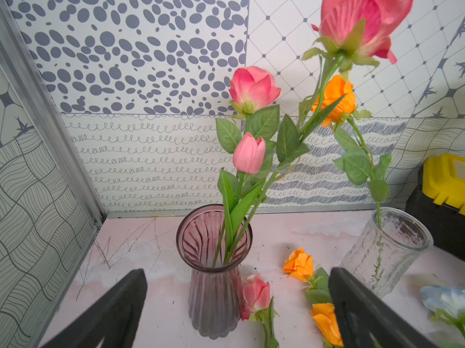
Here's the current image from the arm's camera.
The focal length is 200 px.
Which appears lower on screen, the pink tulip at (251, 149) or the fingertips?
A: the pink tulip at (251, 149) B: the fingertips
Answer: B
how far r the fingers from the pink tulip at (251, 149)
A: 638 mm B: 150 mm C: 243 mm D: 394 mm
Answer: B
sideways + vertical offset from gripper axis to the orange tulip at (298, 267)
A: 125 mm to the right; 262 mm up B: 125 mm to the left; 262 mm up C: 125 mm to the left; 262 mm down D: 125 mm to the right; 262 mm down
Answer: D
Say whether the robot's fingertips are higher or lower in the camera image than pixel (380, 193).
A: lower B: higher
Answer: A
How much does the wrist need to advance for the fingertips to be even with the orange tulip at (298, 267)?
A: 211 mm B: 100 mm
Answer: A
